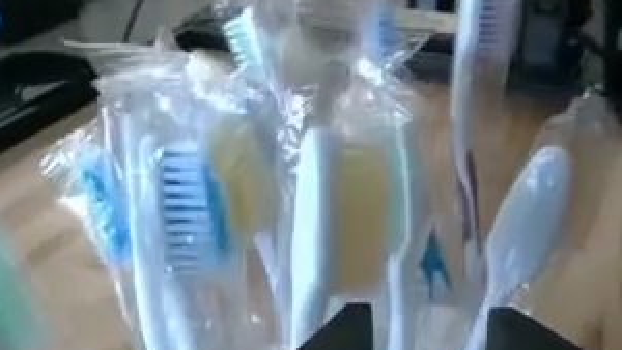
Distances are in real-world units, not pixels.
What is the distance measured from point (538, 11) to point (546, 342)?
0.497 m

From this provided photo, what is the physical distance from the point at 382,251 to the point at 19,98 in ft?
1.833

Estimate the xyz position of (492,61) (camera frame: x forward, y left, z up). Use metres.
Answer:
(0.223, -0.061, 0.038)

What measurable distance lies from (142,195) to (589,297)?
0.287m

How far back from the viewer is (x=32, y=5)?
3.433 m

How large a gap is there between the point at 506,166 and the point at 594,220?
8.4 cm

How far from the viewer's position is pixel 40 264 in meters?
0.428

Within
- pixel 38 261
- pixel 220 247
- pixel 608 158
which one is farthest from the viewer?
pixel 608 158

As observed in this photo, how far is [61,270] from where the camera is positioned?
422 millimetres

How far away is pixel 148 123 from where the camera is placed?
15.4 centimetres

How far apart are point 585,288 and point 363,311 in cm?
30.1

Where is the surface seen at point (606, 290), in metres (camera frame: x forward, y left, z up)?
(0.357, -0.165, -0.064)

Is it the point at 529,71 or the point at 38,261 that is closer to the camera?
the point at 38,261

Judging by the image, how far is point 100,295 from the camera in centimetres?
39.6

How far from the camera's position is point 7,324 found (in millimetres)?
131

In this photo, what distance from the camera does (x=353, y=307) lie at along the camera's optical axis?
0.336ft

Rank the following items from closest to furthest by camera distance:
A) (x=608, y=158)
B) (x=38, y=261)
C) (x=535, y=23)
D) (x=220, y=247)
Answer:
(x=220, y=247)
(x=38, y=261)
(x=608, y=158)
(x=535, y=23)

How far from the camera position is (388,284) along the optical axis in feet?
0.444

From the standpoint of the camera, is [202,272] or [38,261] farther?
[38,261]

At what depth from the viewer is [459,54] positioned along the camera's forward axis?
221 mm

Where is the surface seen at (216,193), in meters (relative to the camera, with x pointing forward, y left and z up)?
(0.144, 0.020, -0.004)

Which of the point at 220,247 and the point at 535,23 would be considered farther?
the point at 535,23

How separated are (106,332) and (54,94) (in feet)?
1.007
